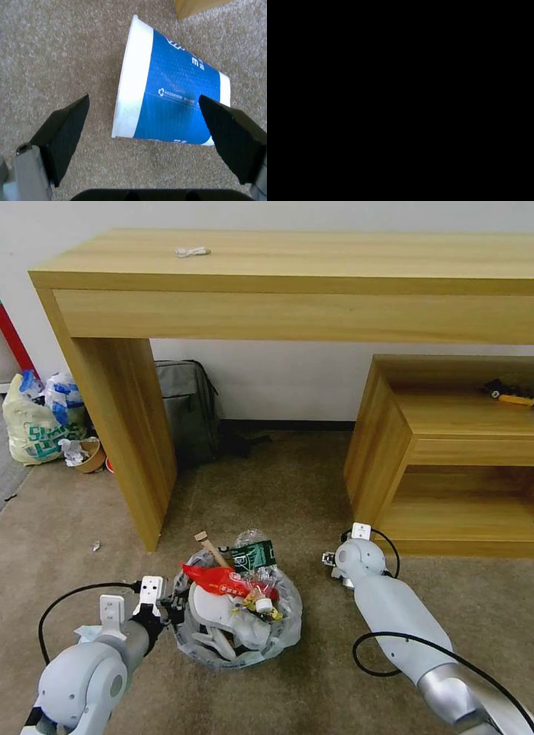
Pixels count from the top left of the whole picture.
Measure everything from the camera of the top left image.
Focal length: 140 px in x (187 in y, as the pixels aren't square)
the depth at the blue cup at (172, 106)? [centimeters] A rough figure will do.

About 12 centimeters.

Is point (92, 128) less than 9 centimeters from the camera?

no

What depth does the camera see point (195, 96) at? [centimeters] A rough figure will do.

Approximately 12 centimeters.

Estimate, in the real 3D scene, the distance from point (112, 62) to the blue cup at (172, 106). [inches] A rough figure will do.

They're about 4 inches apart.

